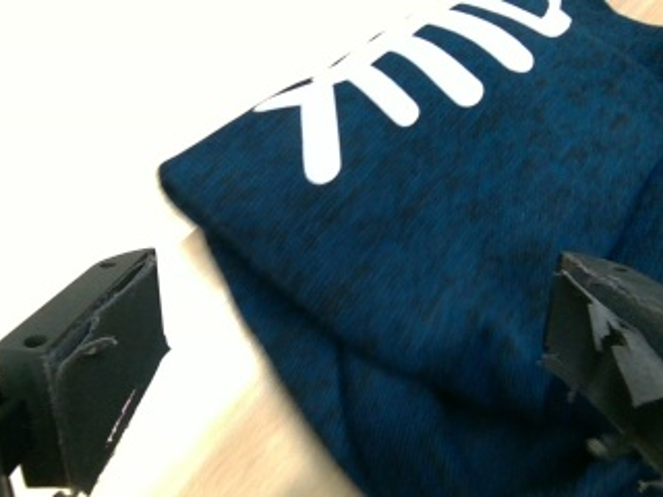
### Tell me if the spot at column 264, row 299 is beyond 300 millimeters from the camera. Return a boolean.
false

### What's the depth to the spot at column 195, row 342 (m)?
approx. 0.139 meters

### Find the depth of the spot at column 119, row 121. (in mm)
approx. 180 millimeters

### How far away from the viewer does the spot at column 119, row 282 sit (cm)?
approx. 8.0 centimeters

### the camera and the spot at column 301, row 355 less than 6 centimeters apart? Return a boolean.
false

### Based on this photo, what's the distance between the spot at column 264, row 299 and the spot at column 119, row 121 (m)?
approx. 0.101 meters

